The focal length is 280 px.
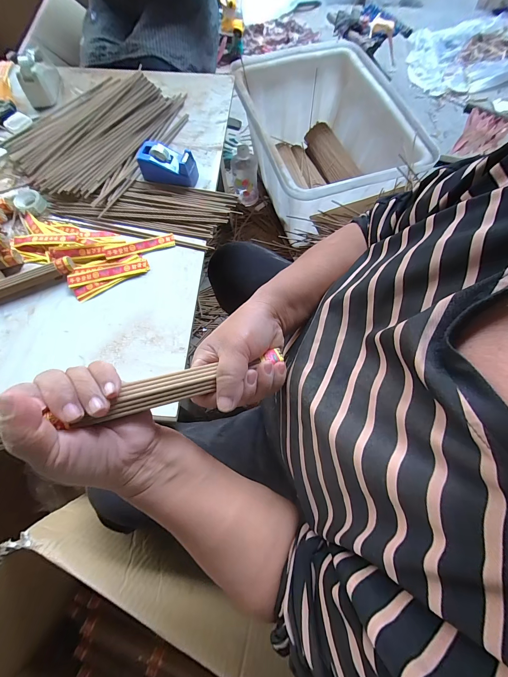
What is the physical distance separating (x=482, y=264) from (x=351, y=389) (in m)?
0.113

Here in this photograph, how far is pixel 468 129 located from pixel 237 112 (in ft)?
2.836

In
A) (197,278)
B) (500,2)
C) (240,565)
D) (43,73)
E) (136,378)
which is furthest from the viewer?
(500,2)

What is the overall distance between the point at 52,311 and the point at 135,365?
0.174m

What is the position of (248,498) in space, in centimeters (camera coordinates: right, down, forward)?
(-0.5, 14.3, 24.6)

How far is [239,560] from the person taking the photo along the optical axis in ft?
0.722

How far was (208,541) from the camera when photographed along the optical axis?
0.724 feet

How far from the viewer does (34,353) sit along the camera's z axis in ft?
1.401

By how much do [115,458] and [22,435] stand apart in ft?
0.192

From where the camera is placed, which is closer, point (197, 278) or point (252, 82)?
point (197, 278)

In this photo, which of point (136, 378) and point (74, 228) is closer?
point (136, 378)

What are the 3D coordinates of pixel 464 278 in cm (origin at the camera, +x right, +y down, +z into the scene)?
(13.3, -3.7, 17.4)

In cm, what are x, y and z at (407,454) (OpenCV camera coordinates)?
(8.5, 6.4, 15.4)

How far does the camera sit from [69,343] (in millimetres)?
432

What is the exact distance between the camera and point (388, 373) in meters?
0.191

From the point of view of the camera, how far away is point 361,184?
0.694 m

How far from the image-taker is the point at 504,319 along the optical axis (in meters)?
0.152

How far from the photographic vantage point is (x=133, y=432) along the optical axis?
0.208 metres

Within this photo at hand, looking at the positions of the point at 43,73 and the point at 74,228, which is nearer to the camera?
the point at 74,228

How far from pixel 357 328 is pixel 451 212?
0.335ft

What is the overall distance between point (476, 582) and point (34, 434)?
0.758 feet

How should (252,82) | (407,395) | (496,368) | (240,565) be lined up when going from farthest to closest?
(252,82) → (240,565) → (407,395) → (496,368)

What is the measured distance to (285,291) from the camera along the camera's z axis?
0.930 ft
